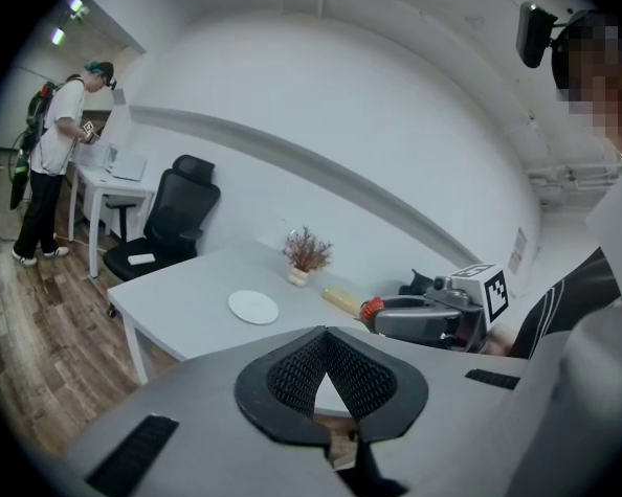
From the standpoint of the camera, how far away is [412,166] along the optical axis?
0.938 metres

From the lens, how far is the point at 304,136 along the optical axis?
3.020 ft

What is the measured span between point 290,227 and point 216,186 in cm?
66.8

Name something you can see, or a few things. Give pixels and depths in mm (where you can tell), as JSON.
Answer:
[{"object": "plate", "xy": [254, 308], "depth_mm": 446}, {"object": "person", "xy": [51, 160]}, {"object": "black office chair", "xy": [160, 229]}]

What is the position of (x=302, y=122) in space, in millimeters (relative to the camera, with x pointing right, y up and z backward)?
(-70, 844, -903)

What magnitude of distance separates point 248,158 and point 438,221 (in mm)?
1538

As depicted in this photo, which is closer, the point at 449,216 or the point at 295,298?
the point at 295,298

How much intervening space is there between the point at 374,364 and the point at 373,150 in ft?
3.924

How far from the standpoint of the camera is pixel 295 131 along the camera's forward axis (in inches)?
36.02

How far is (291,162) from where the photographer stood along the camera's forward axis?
1.090 m

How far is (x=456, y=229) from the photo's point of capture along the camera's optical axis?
1014 millimetres

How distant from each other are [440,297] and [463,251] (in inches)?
65.65

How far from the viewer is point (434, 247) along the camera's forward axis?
1192 mm

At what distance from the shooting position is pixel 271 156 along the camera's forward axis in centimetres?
108.1

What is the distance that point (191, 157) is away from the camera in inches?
38.34

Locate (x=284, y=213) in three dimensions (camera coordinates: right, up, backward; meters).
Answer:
(-0.199, 0.257, -1.154)

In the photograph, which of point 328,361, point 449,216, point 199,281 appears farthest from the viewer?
point 449,216

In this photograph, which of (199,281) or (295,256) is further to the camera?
(295,256)
